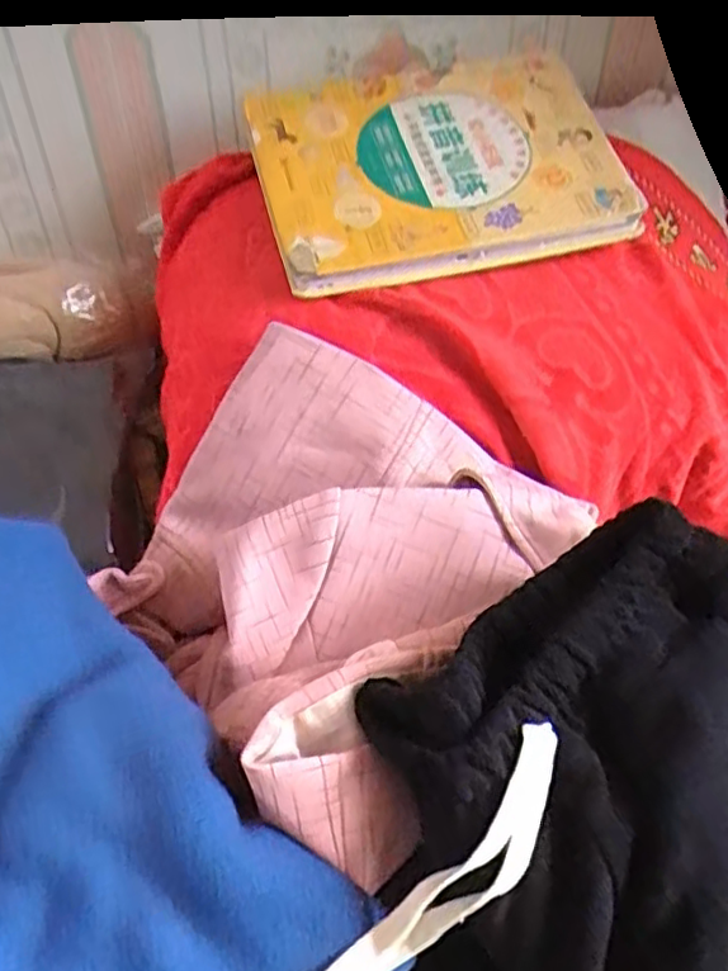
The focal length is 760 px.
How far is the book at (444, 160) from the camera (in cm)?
61.7
